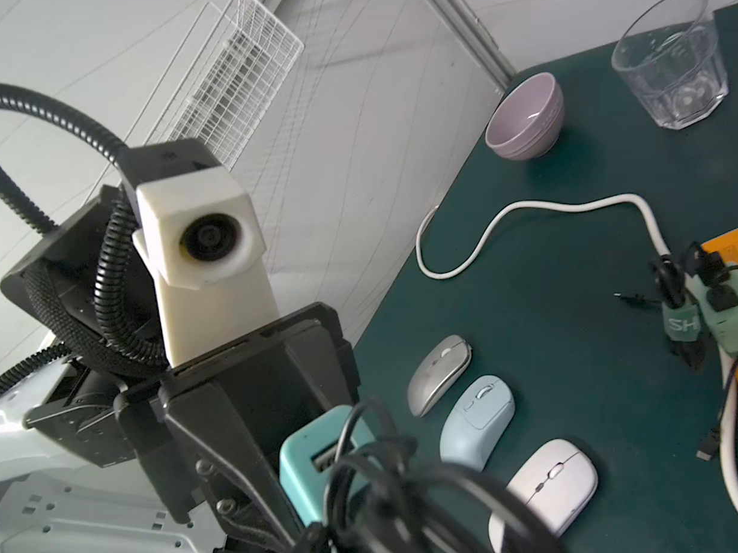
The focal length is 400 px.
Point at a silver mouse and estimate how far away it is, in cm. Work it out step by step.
Position in the image: (450, 358)
Edge pixels: (408, 404), (465, 341)
Size in the image = sqrt((465 - 408)^2 + (404 - 341)^2) = 85 px
Real size ≈ 10.5 cm
Distance from the camera = focal length * real size / size in the image = 400 * 10.5 / 85 = 49.4 cm
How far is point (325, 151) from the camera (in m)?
0.69
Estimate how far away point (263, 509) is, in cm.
13.8
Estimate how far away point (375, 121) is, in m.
0.71
